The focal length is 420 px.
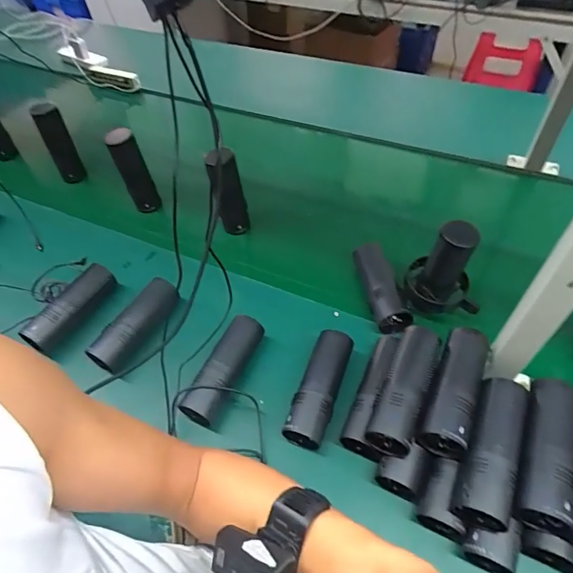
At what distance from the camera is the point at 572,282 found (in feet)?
1.36

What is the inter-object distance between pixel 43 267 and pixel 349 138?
29.59 inches

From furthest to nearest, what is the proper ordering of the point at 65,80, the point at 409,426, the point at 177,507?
the point at 65,80 → the point at 409,426 → the point at 177,507

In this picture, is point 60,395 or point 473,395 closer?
point 60,395

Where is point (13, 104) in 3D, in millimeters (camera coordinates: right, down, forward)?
(-915, -609, 1404)

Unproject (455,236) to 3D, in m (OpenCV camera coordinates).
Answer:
(0.234, -0.070, 0.580)

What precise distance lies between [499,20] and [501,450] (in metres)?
1.57

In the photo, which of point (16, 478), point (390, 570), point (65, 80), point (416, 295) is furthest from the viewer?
point (65, 80)

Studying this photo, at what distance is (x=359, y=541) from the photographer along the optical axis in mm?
287

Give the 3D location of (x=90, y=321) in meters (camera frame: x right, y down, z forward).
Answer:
(-0.308, 0.055, 0.658)

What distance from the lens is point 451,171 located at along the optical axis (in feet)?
4.28

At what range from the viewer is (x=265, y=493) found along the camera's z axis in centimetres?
35.6

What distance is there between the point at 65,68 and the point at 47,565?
148.6 cm

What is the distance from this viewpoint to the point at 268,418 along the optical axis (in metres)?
0.60

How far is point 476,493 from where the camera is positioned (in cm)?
43.5

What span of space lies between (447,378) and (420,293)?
0.613 feet

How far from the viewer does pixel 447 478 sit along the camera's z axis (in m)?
0.49

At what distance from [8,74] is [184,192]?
39.00 inches

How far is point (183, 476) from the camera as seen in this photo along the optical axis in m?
0.35

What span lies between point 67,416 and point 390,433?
0.34 metres

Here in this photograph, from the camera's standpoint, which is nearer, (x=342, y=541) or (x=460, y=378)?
(x=342, y=541)

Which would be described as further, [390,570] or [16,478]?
[390,570]

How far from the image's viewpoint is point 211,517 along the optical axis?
35.0 centimetres
